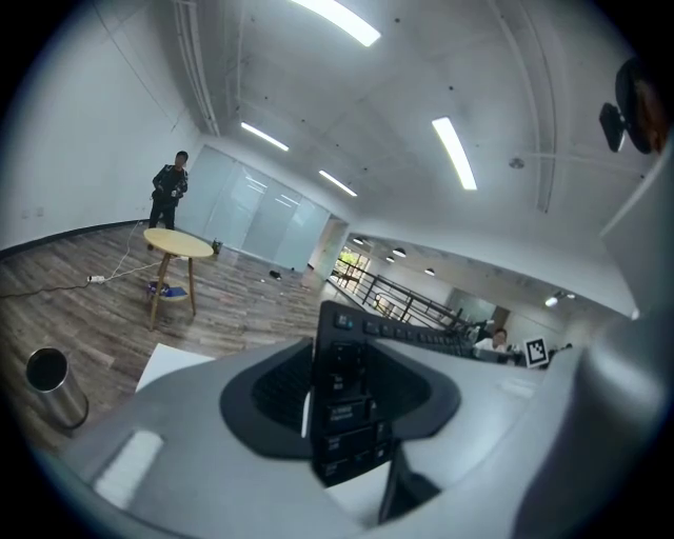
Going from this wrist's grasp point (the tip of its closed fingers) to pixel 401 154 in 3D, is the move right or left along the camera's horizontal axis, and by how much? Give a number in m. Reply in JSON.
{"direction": "right", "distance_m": 1.388}

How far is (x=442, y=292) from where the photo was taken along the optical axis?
639.9 centimetres

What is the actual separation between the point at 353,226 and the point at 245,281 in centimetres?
430.4

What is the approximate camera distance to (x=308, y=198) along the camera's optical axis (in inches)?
187.92

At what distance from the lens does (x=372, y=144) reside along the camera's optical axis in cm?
307.5

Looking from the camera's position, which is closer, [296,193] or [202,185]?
[202,185]

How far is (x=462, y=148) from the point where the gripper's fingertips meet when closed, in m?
2.279

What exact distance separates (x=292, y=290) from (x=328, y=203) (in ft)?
10.764

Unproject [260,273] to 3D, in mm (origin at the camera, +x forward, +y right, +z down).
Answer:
(3366, -1754, 152)

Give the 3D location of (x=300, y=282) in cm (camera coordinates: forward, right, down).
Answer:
(414.0, -101.0, 43.1)

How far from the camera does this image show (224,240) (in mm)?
3847

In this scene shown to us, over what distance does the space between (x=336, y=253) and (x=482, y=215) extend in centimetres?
452.0

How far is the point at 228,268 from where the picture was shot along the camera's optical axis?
266.6cm

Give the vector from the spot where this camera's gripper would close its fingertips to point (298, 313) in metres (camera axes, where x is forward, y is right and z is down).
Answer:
(2.324, -0.646, 0.692)

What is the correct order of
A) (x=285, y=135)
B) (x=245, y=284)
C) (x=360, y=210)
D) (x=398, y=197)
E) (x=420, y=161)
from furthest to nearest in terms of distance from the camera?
(x=360, y=210)
(x=398, y=197)
(x=285, y=135)
(x=420, y=161)
(x=245, y=284)

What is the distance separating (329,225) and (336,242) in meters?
1.027

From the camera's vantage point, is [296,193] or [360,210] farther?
[360,210]

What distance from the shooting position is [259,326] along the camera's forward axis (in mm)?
1640

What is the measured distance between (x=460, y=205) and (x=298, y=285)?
4232mm

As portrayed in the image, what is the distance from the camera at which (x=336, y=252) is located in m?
5.845

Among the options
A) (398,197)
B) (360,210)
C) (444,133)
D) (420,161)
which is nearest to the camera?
(444,133)

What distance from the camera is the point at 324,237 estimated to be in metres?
6.592

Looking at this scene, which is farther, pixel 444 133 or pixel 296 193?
pixel 296 193

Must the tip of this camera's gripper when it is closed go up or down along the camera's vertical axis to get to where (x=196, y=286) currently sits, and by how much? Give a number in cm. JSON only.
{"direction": "down", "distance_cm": 20.7}

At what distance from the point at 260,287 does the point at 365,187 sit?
4.638 meters

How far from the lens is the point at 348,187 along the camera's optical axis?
4053 mm

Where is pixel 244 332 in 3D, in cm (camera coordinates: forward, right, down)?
(142.8, -96.2, 67.5)
